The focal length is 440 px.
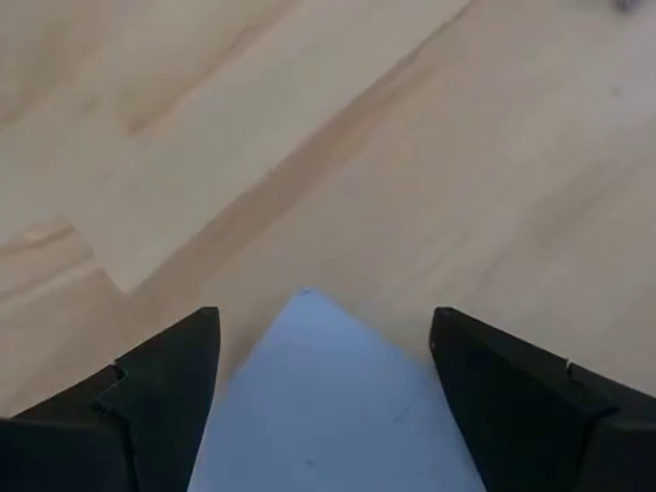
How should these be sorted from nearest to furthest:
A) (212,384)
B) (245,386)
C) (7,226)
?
(212,384) < (245,386) < (7,226)

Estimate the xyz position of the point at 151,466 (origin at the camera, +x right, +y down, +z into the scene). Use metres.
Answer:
(-0.026, 0.033, 0.063)

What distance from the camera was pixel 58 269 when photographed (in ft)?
0.445

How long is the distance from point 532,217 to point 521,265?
14 mm

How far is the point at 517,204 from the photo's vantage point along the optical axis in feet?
0.419

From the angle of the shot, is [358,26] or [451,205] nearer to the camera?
[451,205]

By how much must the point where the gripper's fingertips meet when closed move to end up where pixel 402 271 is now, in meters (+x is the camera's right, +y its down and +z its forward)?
(0.019, -0.013, 0.015)

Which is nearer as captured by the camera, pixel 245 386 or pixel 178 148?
pixel 245 386

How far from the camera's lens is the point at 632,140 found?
0.131m

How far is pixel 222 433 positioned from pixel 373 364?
43 millimetres

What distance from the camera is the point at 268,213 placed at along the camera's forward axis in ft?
0.443

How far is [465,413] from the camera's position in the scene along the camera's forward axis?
3.69 inches

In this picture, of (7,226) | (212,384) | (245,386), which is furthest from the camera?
(7,226)

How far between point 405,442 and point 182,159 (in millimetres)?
109

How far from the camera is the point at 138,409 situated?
5.9 cm

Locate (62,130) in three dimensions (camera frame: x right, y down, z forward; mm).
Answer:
(-99, -43, 156)

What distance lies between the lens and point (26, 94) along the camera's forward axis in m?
0.165

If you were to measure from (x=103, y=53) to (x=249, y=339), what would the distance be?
0.131 meters

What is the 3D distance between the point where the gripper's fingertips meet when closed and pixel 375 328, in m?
0.015

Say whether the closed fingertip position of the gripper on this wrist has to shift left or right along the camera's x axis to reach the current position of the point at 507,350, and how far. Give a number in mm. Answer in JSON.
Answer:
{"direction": "right", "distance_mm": 31}

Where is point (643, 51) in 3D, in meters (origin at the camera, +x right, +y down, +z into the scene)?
(0.094, -0.059, 0.141)

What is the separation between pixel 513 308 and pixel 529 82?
7.2 cm

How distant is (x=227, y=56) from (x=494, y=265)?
4.58 inches

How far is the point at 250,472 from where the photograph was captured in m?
0.109

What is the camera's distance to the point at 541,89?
14.0 cm

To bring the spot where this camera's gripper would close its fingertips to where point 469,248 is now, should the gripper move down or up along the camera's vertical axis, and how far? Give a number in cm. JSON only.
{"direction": "up", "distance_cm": 1.9}

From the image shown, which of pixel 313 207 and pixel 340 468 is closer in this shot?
pixel 340 468
